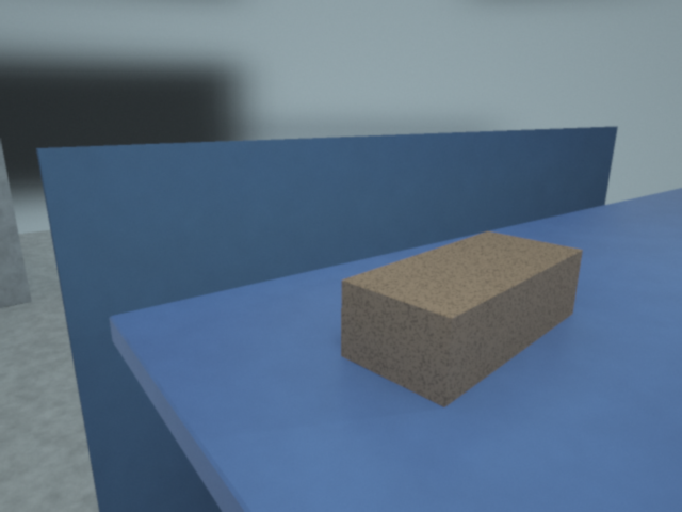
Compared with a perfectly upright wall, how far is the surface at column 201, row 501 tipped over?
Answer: about 0°
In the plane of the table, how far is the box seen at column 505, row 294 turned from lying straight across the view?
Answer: about 45°
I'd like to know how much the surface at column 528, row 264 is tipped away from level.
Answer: about 0°
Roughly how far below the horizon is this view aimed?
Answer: about 17°
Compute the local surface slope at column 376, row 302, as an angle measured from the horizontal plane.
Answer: about 90°
